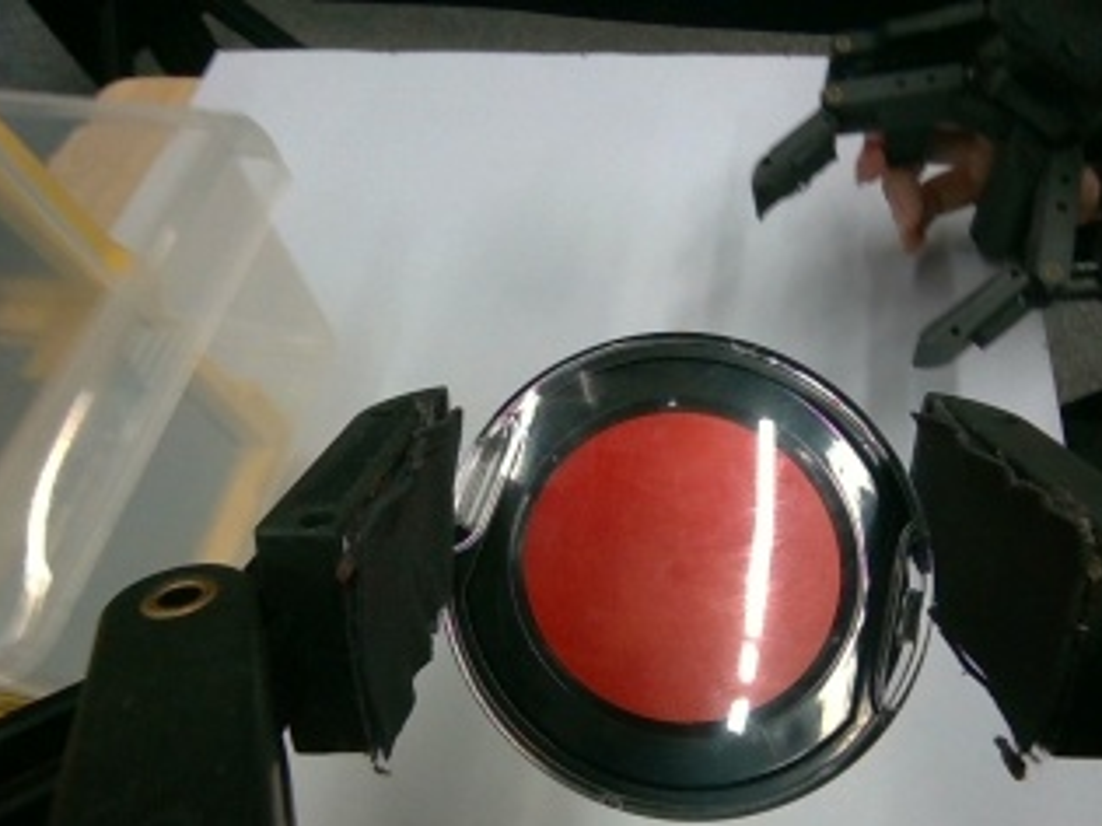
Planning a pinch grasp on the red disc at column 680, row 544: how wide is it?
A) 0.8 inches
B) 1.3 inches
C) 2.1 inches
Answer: B) 1.3 inches
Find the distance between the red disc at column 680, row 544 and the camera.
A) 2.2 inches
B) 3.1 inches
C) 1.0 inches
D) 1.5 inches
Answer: B) 3.1 inches
